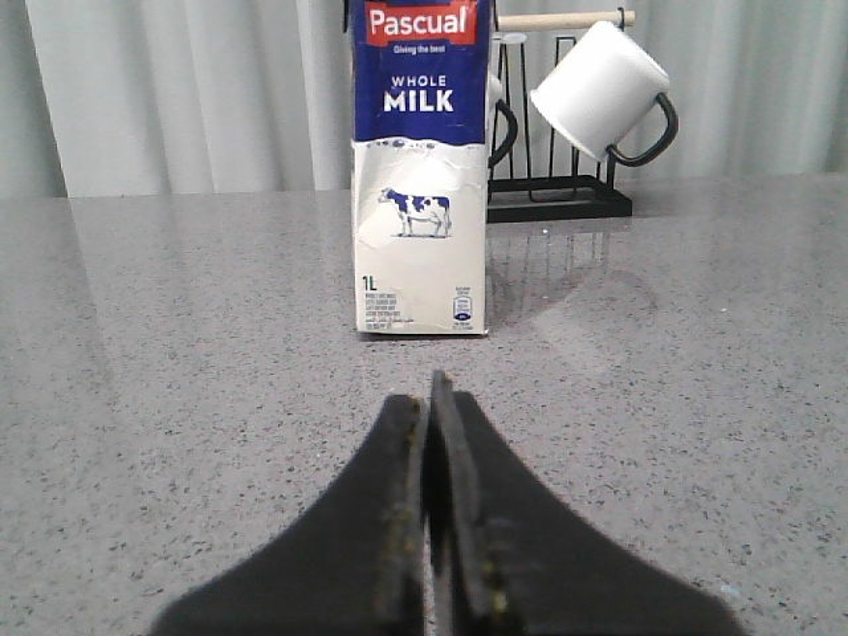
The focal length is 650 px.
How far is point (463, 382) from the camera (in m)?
0.333
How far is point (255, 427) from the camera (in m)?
0.300
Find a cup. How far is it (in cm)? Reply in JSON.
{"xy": [607, 82], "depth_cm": 53.7}
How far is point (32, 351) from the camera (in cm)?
38.8
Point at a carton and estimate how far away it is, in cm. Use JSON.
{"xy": [419, 52], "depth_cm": 32.3}
